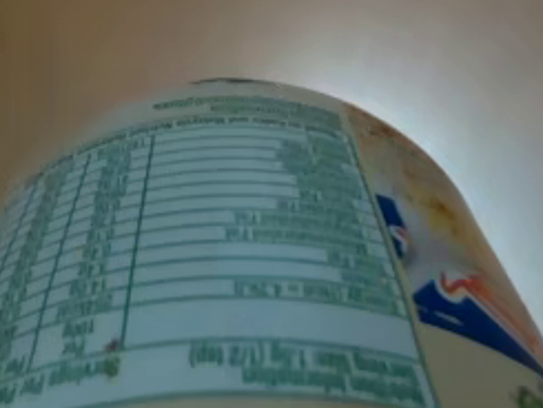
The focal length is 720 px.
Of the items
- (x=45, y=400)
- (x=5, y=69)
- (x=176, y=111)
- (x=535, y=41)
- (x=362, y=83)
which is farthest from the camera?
(x=5, y=69)

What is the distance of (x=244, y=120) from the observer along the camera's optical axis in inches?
3.15

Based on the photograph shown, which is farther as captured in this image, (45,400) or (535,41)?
(535,41)

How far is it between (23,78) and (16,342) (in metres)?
0.244

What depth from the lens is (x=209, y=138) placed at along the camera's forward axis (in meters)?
0.077

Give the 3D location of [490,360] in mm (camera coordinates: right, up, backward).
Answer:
(18, -13, -63)

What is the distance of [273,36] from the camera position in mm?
239

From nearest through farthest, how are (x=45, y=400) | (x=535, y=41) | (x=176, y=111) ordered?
(x=45, y=400)
(x=176, y=111)
(x=535, y=41)

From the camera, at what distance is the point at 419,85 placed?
230 millimetres

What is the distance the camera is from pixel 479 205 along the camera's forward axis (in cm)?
24.1

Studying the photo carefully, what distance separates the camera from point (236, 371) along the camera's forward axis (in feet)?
0.179

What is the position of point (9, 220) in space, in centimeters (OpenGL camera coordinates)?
(-3.0, -0.2, -8.2)

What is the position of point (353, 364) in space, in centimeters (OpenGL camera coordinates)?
(0.6, -1.2, -5.6)

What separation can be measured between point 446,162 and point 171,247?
0.186 metres

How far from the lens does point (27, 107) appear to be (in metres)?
0.289

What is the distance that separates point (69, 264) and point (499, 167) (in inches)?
7.53

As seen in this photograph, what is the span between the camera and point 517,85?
0.220 m

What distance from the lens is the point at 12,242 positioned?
0.076 m

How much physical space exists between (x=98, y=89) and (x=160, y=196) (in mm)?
214

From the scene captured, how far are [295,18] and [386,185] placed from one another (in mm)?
167

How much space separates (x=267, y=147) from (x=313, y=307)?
2.2 cm

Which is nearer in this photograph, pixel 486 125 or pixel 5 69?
pixel 486 125

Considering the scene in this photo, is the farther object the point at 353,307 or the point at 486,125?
the point at 486,125
